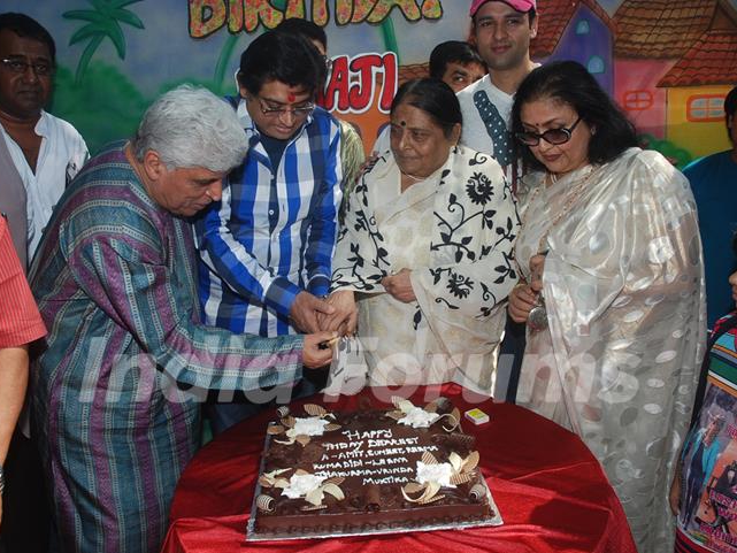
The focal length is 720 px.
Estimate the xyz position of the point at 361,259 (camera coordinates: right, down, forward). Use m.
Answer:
(-0.03, -0.07, 2.93)

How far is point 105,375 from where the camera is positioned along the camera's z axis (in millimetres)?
2149

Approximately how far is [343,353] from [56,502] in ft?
3.78

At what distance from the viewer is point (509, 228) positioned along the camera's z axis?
283cm

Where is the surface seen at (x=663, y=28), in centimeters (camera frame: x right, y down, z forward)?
(183, -154, 450)

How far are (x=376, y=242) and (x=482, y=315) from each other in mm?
513

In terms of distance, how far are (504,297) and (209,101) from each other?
1.35 m

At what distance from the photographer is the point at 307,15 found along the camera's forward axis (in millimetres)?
4589

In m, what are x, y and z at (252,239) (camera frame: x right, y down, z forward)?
(-0.45, -0.14, 2.80)

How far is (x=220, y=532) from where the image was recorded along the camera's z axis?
5.59 feet

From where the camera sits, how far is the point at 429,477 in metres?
1.86

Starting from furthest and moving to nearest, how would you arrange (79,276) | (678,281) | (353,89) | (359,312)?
(353,89), (359,312), (678,281), (79,276)

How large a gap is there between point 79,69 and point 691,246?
13.0 feet

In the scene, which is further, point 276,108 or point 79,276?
point 276,108

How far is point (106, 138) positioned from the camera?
15.9 feet

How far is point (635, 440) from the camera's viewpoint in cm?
263

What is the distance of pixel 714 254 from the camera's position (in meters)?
3.52

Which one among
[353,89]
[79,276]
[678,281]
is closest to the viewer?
[79,276]

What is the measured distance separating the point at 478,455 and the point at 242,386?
75 centimetres

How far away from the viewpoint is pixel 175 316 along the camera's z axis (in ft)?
7.14

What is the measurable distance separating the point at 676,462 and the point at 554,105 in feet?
4.46

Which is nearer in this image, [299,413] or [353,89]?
[299,413]

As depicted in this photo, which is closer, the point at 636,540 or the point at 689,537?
the point at 689,537
